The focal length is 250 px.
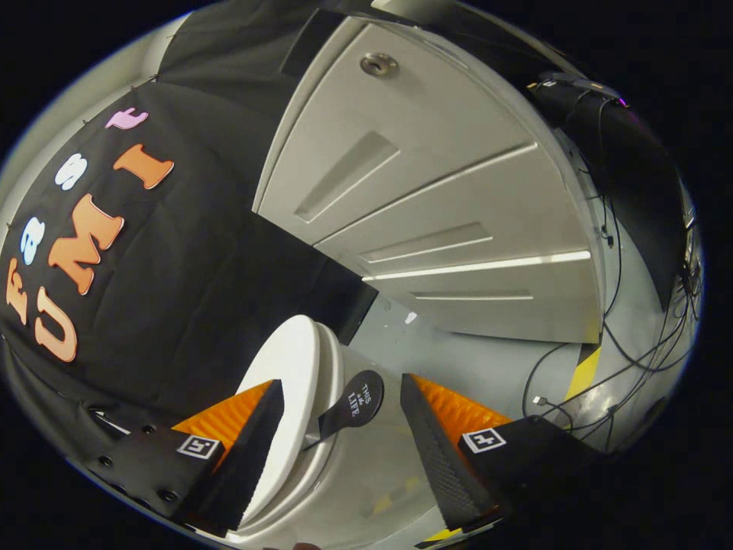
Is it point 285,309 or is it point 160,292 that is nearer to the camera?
point 160,292

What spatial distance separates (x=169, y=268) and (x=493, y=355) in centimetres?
103.3

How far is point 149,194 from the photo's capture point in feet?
2.078

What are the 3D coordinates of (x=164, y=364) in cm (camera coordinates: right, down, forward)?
(-82.7, 42.3, 71.9)

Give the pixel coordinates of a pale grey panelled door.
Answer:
[425,198]

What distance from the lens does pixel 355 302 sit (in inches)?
47.40

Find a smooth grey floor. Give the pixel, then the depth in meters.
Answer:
(456, 359), 0.450 meters

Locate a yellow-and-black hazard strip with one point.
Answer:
(582, 373)

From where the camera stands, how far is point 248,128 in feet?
2.662

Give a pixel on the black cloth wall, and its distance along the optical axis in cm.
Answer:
[181, 305], 75.6 cm

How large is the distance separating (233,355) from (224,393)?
0.821 feet

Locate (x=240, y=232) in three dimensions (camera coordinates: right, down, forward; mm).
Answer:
(-484, -194, 869)

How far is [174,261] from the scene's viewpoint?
0.728 metres

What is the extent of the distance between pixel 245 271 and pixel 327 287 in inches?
14.76

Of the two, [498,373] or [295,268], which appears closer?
[498,373]

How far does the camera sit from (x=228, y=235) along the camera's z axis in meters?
0.844

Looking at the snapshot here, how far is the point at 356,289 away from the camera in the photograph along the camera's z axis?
120.4 cm

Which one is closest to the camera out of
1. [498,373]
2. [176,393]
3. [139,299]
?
[498,373]

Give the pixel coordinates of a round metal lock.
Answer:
[379,64]

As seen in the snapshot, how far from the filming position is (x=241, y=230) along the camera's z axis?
0.872m

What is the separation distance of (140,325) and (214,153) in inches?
33.35

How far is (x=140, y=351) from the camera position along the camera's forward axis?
0.653 meters
